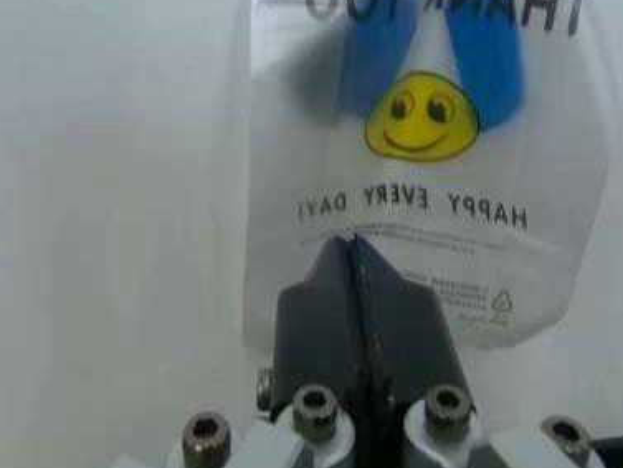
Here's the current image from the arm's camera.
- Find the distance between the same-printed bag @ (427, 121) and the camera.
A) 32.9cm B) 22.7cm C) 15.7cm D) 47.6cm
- D
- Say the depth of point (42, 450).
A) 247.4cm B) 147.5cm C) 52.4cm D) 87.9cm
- C
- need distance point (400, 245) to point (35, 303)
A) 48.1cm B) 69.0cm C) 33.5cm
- C
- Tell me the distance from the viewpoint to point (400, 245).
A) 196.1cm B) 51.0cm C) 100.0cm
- B
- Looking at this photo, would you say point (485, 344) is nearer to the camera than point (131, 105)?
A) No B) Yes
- A
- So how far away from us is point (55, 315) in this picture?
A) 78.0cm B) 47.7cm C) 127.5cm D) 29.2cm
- B
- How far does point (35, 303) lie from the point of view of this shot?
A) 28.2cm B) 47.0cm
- B
